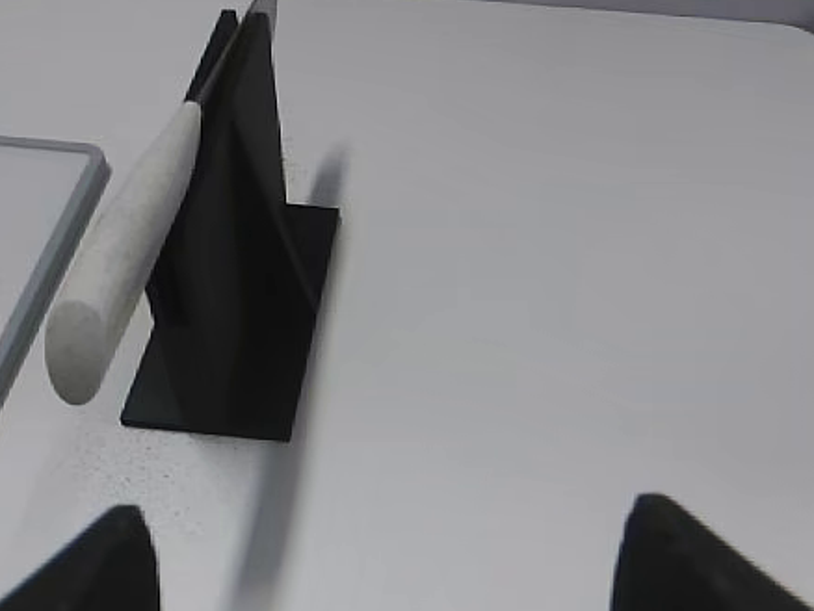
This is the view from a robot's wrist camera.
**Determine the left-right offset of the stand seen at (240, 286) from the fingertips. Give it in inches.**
2.5 inches to the left

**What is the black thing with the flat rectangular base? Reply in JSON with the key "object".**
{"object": "stand"}

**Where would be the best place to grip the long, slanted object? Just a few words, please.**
by its thick white handle

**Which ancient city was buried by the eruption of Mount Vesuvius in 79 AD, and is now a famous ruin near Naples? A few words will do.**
Pompeii

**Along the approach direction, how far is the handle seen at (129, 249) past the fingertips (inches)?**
7.0 inches

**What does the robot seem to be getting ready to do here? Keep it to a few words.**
probably pick up the tool

